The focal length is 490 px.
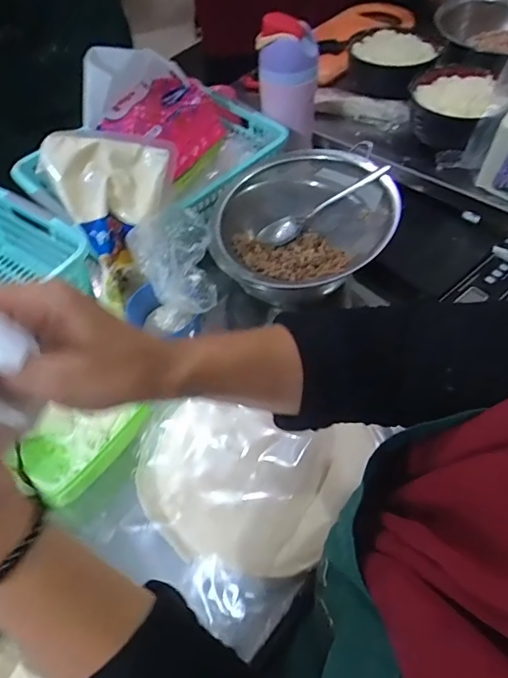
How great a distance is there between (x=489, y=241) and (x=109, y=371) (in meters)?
0.587

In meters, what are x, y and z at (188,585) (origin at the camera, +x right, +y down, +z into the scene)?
(-0.057, 0.215, 0.424)

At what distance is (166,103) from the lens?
64.8 cm

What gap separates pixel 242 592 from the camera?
16.40 inches

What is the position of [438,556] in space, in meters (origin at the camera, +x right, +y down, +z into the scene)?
(0.089, 0.104, 0.233)

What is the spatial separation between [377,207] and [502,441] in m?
0.409

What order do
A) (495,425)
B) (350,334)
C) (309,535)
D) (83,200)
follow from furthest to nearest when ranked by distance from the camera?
(83,200) > (309,535) > (350,334) > (495,425)

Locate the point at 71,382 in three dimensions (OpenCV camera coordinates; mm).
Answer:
(-88, 21, 235)

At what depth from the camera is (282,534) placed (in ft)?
1.445

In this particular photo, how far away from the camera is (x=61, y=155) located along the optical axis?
1.532ft

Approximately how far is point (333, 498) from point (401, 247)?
41.3cm

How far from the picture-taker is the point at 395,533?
0.267m

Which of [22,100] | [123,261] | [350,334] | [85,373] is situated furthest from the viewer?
[22,100]

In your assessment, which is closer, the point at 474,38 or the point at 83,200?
the point at 83,200

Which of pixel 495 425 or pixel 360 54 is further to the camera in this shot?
pixel 360 54

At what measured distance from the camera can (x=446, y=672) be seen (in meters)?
0.189

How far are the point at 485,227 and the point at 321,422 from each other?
0.431m

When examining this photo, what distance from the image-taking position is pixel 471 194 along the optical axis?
64.1 cm

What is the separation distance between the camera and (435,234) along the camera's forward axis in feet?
2.265

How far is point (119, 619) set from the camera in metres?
0.245

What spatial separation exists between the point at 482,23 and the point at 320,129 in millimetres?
320

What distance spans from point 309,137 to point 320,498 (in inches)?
20.57

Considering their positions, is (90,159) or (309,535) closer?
(309,535)
